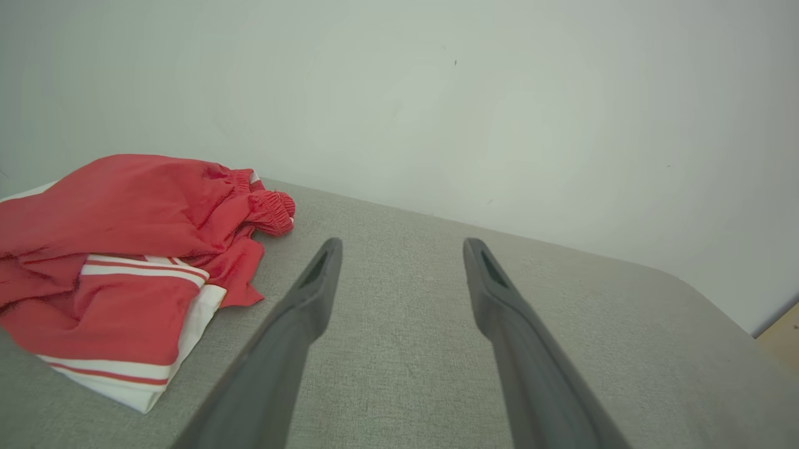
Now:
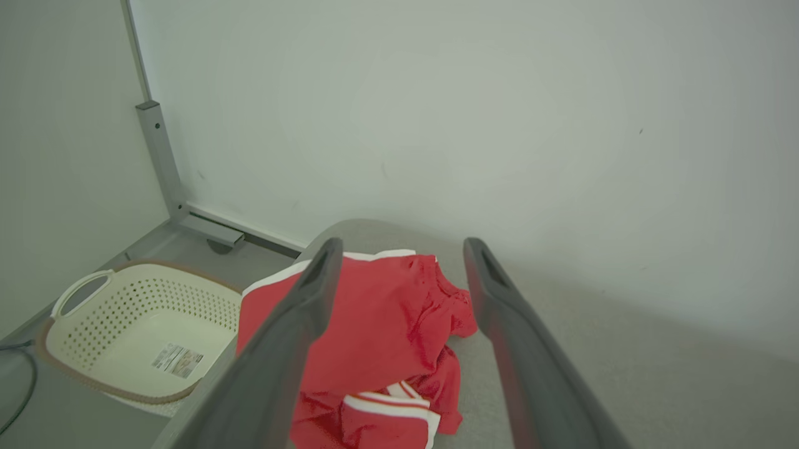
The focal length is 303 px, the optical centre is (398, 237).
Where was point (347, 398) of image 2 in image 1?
[84, 268]
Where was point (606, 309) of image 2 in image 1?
[442, 220]
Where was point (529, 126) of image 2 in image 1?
[353, 64]
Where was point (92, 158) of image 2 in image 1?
out of view
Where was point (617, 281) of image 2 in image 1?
[466, 217]
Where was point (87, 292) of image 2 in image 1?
out of view
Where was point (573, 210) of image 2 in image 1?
[412, 148]
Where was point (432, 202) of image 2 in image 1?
[277, 154]
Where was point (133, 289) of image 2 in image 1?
out of view
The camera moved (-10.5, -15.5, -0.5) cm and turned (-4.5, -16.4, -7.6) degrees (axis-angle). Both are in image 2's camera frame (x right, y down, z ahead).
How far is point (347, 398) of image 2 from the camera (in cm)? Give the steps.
Same point in image 1: (84, 268)
Lens distortion: too large to triangulate
Estimated depth ≈ 24.9 cm
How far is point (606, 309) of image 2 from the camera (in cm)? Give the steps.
Same point in image 1: (442, 220)
Lens distortion: small
With the camera's turn undone = (442, 220) rotated by (4.5, 16.4, 7.6) degrees = (541, 206)
Shift in y = 206 − 309 = -103 px
Pixels from centre = 206 − 237 = -31 px
Depth = (focal length × move down − pixels from centre × move ahead) ÷ shift = (303 × (-15.5) − (-31) × (-0.5)) ÷ (-103) = (-4696.5 − 15.5) ÷ (-103) = -4712 ÷ (-103) = 45.7 cm
